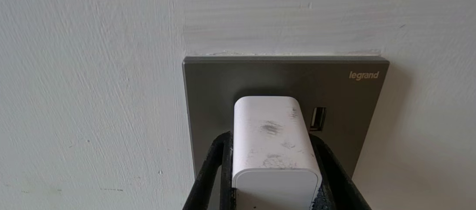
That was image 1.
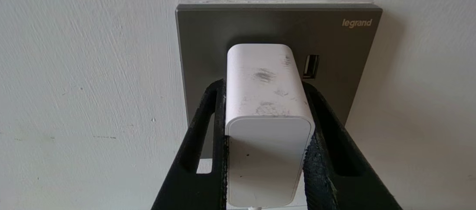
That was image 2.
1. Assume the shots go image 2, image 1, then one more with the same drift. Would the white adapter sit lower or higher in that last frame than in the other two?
lower
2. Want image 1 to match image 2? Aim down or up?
down
